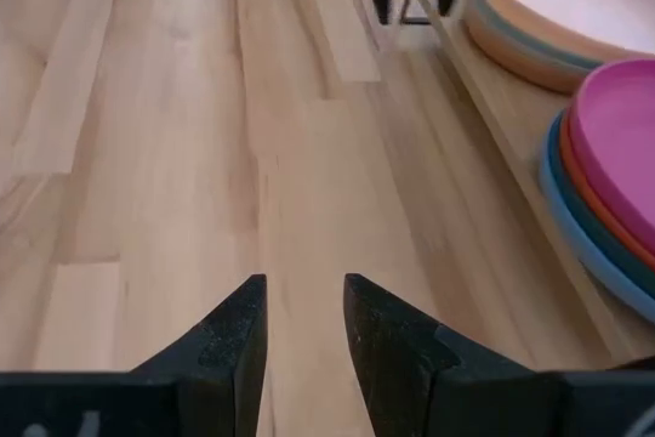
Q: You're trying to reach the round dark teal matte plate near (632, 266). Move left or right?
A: right
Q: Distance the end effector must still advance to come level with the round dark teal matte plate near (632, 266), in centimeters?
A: 6.5 cm
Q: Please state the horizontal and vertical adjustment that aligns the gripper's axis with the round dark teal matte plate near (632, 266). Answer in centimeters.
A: 15.5 cm to the right, 2.7 cm down
